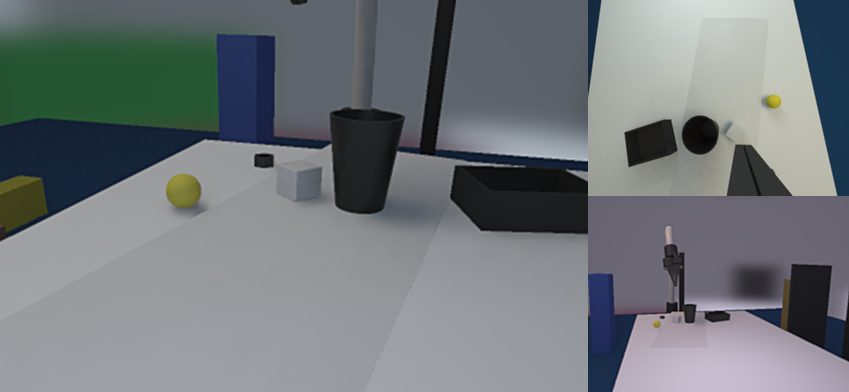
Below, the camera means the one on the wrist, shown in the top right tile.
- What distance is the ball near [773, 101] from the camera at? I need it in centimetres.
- 25.7 cm.
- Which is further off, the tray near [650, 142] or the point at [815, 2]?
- The point at [815, 2].
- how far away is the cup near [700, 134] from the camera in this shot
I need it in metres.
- 0.281 m.
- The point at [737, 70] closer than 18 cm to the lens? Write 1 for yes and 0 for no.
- 0
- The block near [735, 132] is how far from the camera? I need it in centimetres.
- 25.7 cm.
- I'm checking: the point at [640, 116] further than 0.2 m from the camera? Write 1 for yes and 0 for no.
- 1
